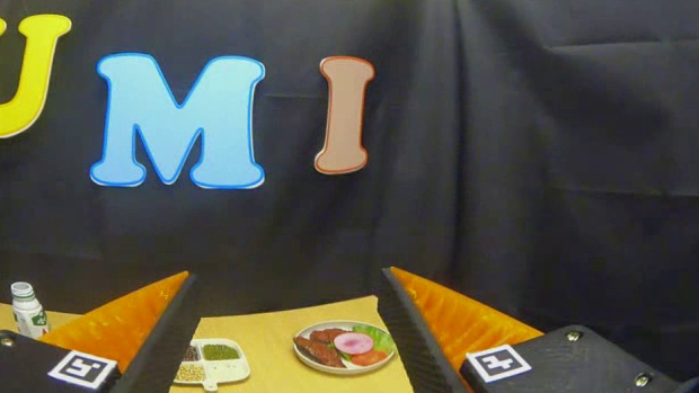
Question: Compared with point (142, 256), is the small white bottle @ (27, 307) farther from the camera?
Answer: nope

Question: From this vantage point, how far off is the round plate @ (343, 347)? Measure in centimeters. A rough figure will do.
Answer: 68cm or so.

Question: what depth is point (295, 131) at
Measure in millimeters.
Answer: I'd estimate 838mm.

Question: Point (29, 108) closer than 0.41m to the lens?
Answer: nope

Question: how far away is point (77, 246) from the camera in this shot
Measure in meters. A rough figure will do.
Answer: About 0.62m.

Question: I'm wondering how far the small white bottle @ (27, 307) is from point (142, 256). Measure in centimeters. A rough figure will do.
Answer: It comes to 33cm.

